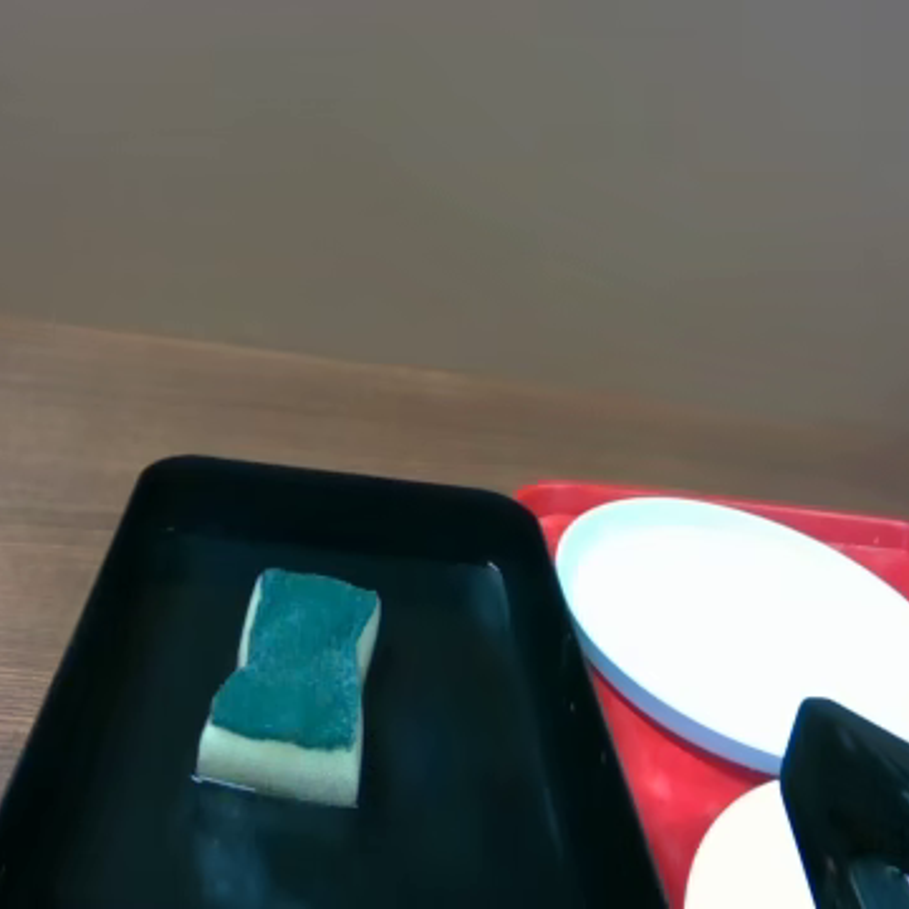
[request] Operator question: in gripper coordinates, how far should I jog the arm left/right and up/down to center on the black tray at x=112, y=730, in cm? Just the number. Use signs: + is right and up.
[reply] -9.5, -14.5
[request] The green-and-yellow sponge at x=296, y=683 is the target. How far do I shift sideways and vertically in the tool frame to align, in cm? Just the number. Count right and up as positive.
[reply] -2.8, -12.7
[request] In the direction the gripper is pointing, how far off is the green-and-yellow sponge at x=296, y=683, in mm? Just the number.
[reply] 154
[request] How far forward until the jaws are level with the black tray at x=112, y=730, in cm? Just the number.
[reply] 14.9
